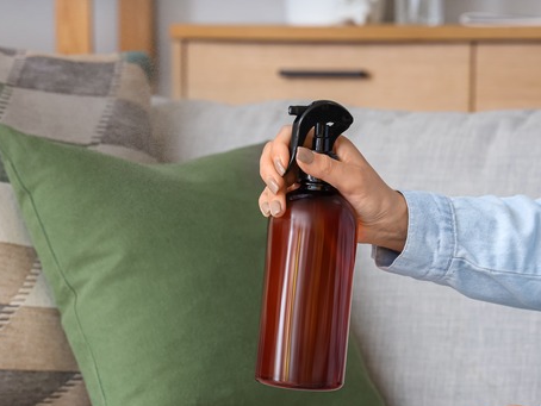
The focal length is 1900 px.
- Give me a length estimate for the brown glass spray bottle near (309, 269).
- 0.24 metres
- Which one's further back, the green throw pillow near (174, 307) or the black spray nozzle?
- the green throw pillow
- How far does the green throw pillow near (174, 307) sit from the brown glass spray bottle near (309, 269)?
- 0.40 metres
